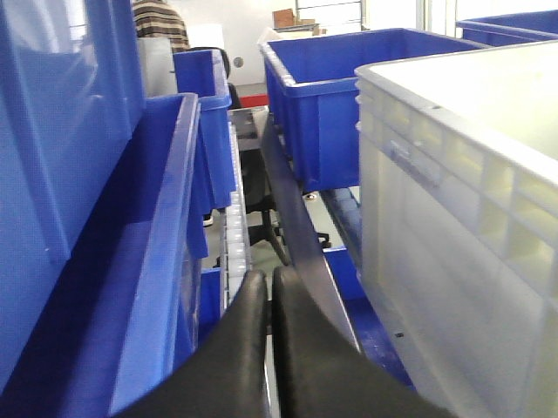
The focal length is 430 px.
Between the roller rail at (235, 235) and the bin at (454, 217), how far is it in mm? 359 mm.
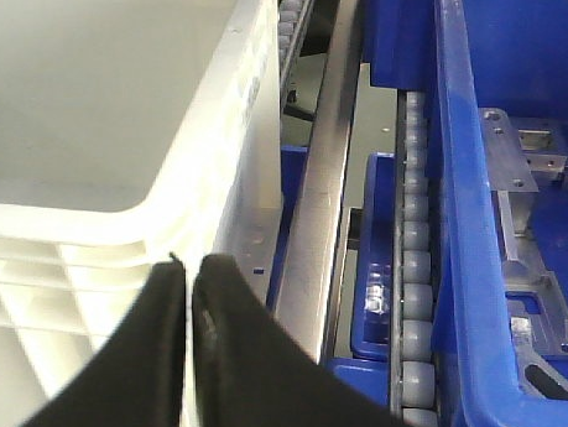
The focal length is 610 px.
Between pixel (239, 422) and the metal bracket at (520, 213), how far is it in mm? 425 mm.
